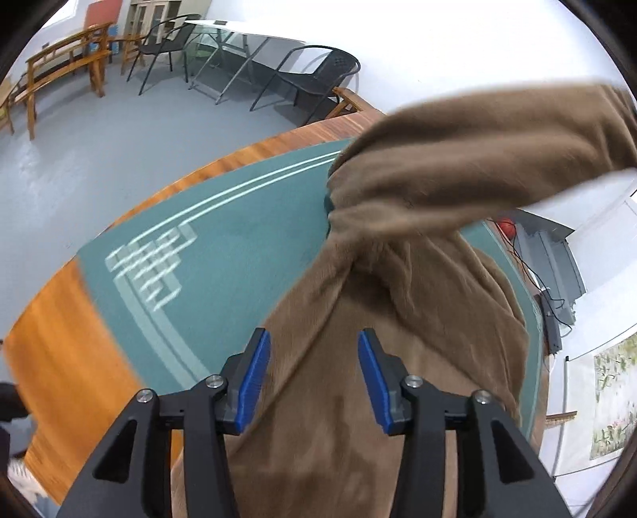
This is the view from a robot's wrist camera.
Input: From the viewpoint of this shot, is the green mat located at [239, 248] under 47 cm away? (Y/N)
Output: Y
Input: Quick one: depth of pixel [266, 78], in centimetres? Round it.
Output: 171 cm, roughly.
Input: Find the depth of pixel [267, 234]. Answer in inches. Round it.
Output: Maybe 9 in.
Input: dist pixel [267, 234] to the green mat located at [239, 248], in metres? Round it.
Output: The distance is about 0.03 m.
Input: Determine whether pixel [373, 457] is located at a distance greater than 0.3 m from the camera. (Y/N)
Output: N
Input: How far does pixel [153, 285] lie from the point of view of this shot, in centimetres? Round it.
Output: Somewhere near 16 cm.
